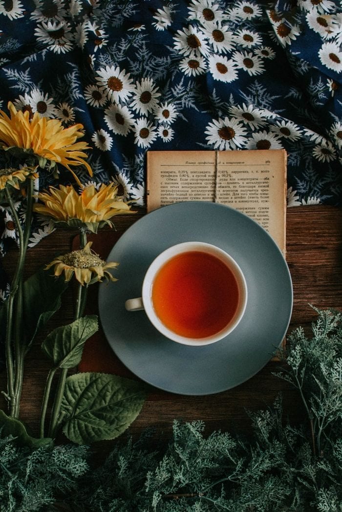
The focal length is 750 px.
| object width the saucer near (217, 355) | 17.3 cm |
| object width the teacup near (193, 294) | 10.7 cm |
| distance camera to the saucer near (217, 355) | 66.5 cm |
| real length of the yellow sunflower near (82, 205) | 8.2 cm |
